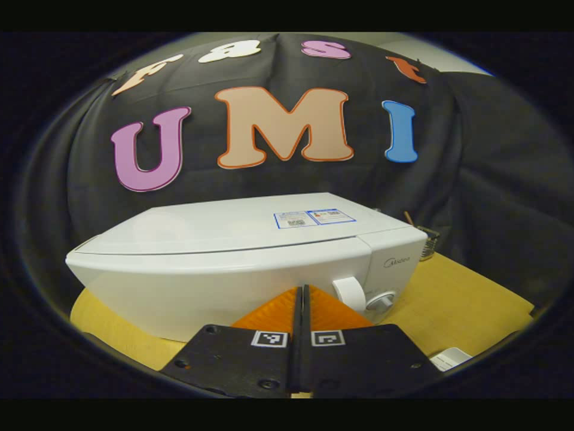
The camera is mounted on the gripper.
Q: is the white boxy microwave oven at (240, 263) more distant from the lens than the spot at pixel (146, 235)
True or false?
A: False.
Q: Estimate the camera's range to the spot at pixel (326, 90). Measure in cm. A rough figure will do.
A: Roughly 44 centimeters.
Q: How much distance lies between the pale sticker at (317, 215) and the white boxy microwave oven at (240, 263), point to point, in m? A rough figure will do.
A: Roughly 0.13 meters.
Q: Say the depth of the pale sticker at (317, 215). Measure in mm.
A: Roughly 237 millimeters.
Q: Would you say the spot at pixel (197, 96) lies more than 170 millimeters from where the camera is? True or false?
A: True.
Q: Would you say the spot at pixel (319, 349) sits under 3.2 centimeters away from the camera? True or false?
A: False.
